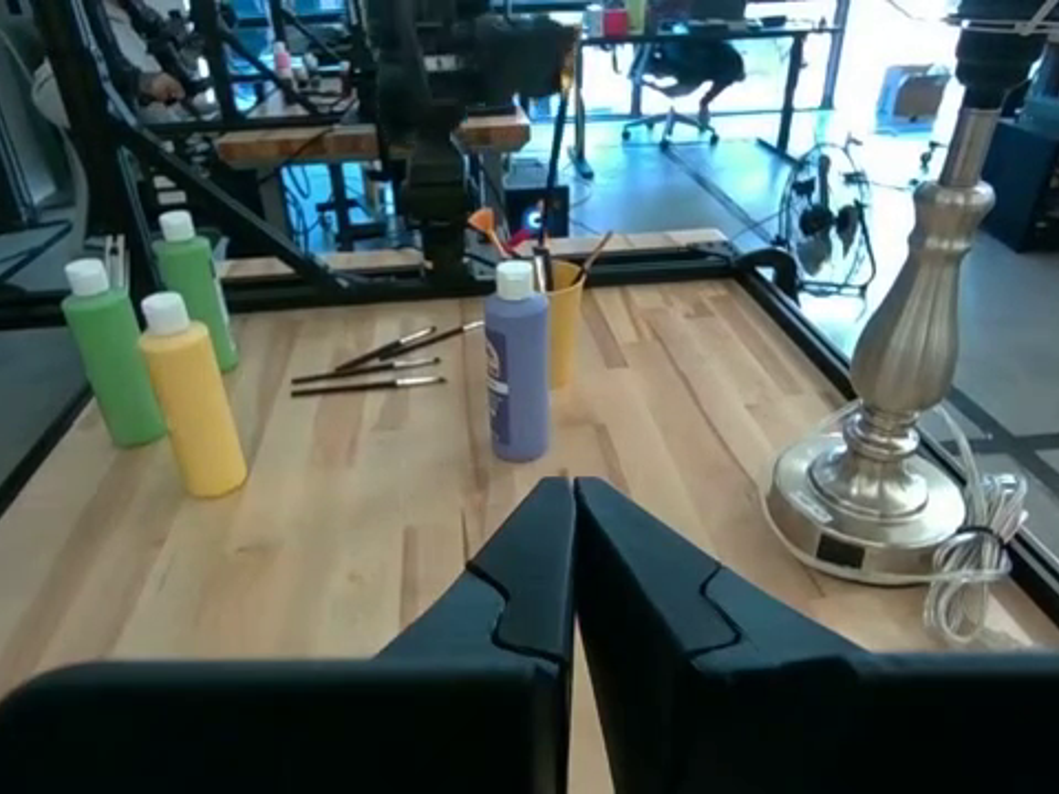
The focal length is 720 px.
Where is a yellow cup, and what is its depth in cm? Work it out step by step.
Pixel: (568, 290)
Edge pixels: (559, 387), (567, 264)
Apparent size = sqrt((567 - 559)^2 + (387 - 264)^2) = 123 px
True size: about 11.8 cm
Distance from the camera = focal length * true size / apparent size = 720 * 11.8 / 123 = 69.1 cm
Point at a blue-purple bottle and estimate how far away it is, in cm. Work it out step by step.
Pixel: (517, 309)
Edge pixels: (488, 361), (548, 361)
Apparent size = 548 - 488 = 60 px
True size: about 4.7 cm
Distance from the camera = focal length * true size / apparent size = 720 * 4.7 / 60 = 56.4 cm
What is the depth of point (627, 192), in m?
3.610
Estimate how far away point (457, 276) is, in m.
0.882
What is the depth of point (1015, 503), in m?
0.466
